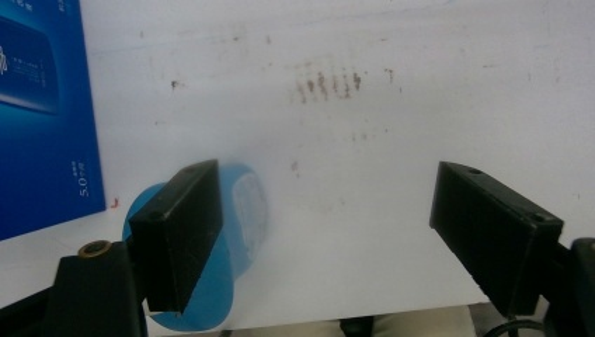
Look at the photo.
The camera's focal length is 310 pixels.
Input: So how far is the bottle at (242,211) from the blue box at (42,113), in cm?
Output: 18 centimetres
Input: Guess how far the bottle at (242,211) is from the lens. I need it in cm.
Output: 31 centimetres
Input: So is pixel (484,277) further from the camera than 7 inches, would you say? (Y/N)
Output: N
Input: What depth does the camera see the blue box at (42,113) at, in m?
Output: 0.24 metres
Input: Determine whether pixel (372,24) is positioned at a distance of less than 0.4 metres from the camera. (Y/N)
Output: Y
